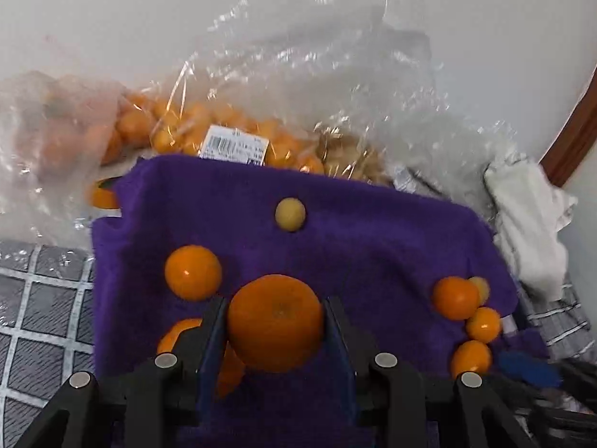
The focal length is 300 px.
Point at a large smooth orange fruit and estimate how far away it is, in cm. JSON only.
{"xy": [275, 324], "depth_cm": 10.1}
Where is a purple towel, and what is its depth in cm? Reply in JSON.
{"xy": [376, 248], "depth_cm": 24.3}
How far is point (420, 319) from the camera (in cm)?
20.2
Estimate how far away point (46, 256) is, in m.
0.155
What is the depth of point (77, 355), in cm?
12.7
